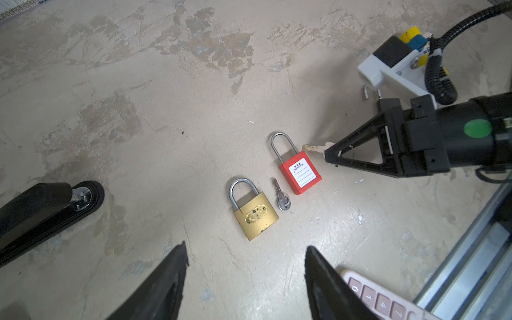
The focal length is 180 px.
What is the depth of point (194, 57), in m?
0.304
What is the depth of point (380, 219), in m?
0.254
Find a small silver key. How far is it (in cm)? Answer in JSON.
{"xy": [283, 199], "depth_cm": 25.2}
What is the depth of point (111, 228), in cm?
23.8
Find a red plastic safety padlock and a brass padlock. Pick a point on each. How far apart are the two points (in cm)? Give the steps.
Red plastic safety padlock: at (299, 171), depth ≈ 24.5 cm
Brass padlock: at (256, 215), depth ≈ 23.2 cm
Difference across the image ≈ 7.8 cm
Depth difference = 24.5 − 23.2 = 1.3 cm
Total distance = √(difference across the image² + depth difference²) = √(7.8² + 1.3²) = 7.9 cm
